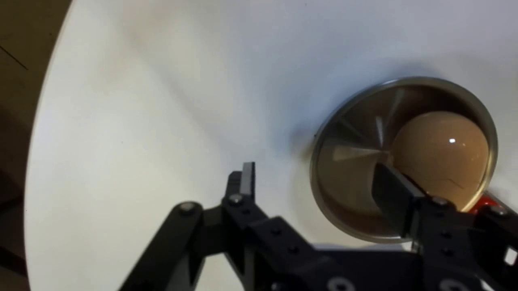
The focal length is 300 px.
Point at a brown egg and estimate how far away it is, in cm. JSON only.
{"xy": [438, 155], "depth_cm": 15.8}
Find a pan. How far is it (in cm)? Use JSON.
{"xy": [348, 178], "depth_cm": 18.1}
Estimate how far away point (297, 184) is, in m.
0.198
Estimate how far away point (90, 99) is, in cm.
17.9
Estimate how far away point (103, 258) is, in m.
0.222
